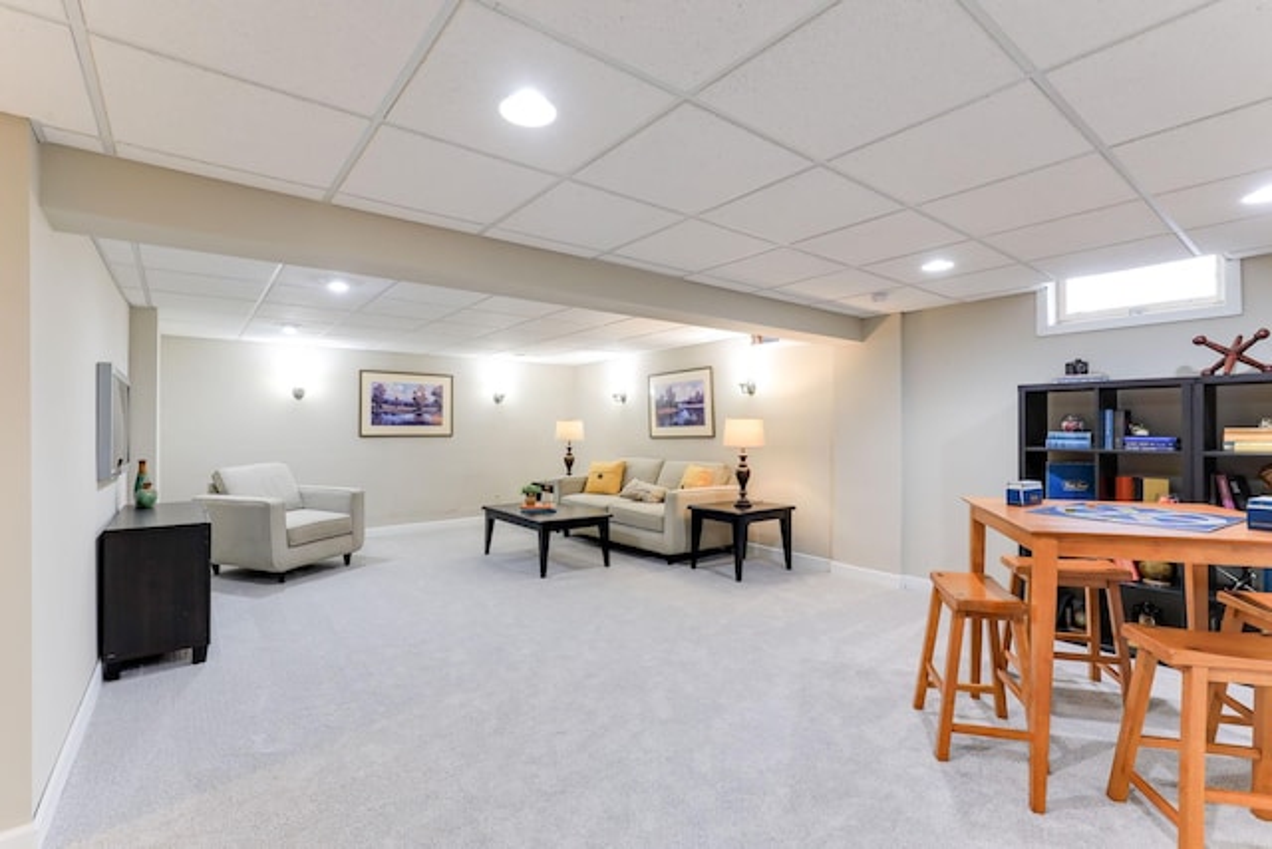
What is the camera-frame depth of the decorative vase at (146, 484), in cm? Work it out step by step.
Opposite edges: (145, 459), (145, 509)
Real size across the view ≈ 32.0 cm
Size in pixels = 509 − 459 = 50 px
Focal length ≈ 610 px
Distance from the camera = focal length × real size / size in pixels = 610 × 32.0 / 50 = 390.4 cm
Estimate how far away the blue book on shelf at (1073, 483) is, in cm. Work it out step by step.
Opposite edges: (1044, 481), (1096, 481)
Real size across the view ≈ 32.5 cm
Size in pixels = 1096 − 1044 = 52 px
Distance from the camera = focal length × real size / size in pixels = 610 × 32.5 / 52 = 381.2 cm
